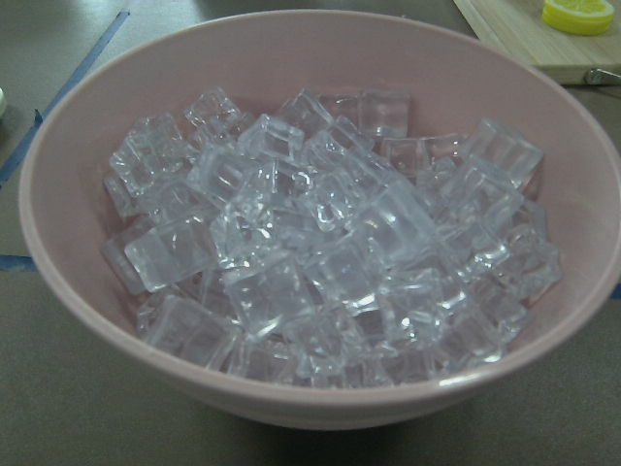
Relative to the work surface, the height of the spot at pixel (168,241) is 71 millimeters.
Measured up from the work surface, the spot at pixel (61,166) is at 86 millimeters.
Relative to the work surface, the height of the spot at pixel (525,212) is 68 millimeters.
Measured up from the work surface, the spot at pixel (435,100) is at 72 millimeters.
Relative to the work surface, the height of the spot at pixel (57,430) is 0 millimeters.
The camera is 191 millimeters above the work surface.
